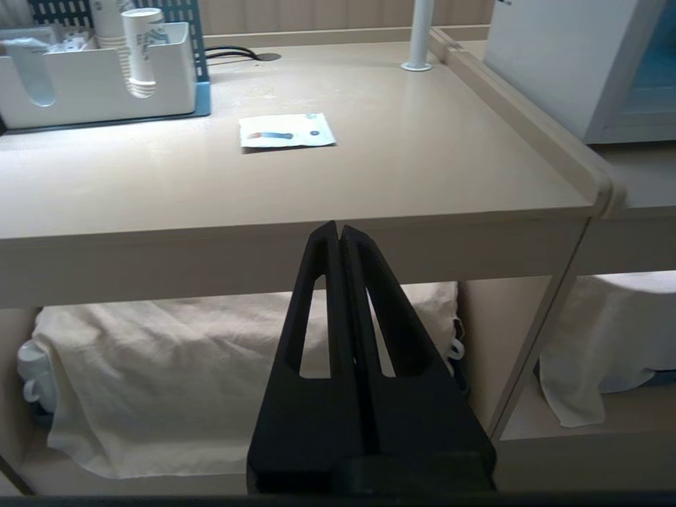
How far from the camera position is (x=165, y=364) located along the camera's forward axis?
2.512ft

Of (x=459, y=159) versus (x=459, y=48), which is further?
(x=459, y=48)

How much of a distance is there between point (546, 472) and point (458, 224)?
700 mm

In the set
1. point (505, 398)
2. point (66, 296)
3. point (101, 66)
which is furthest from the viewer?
point (505, 398)

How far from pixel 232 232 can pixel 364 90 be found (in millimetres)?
431

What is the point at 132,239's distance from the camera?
0.461 metres

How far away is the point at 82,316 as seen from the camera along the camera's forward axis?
0.764 m

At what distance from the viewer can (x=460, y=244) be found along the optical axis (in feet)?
1.702

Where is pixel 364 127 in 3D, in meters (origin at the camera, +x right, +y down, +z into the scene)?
(0.036, -0.179, 0.662)

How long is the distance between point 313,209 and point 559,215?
262 millimetres

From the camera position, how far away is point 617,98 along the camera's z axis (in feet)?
1.846

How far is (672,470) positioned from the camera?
3.243ft

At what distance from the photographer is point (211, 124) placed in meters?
0.666

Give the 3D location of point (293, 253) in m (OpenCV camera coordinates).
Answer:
(-0.049, 0.001, 0.497)

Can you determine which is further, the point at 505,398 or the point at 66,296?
the point at 505,398

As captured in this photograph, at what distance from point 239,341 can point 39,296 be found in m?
0.337

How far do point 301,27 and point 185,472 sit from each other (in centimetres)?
92.5

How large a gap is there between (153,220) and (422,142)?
1.181ft

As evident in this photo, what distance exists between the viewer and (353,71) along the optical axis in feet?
2.847

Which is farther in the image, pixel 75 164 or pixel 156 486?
pixel 156 486

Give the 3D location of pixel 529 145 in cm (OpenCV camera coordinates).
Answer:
(24.7, -14.0, 62.2)

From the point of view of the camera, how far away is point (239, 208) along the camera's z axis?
493 millimetres

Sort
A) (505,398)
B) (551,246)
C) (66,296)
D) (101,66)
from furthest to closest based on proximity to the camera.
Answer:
(505,398)
(101,66)
(551,246)
(66,296)
